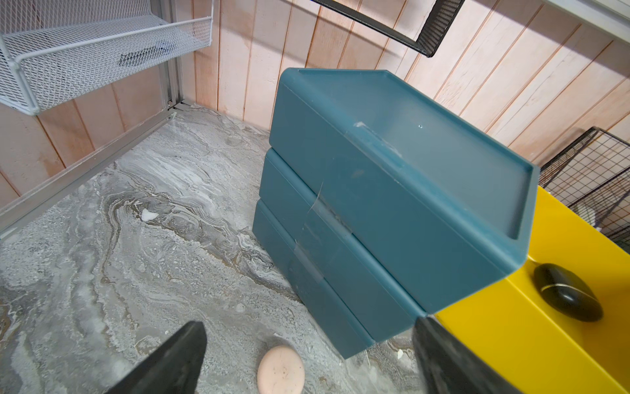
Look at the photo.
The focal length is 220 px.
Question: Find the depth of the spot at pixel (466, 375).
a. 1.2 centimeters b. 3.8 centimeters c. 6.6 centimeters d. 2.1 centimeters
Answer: c

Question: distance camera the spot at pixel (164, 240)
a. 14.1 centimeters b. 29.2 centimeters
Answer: b

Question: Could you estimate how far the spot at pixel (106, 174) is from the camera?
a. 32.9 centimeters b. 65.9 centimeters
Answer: a

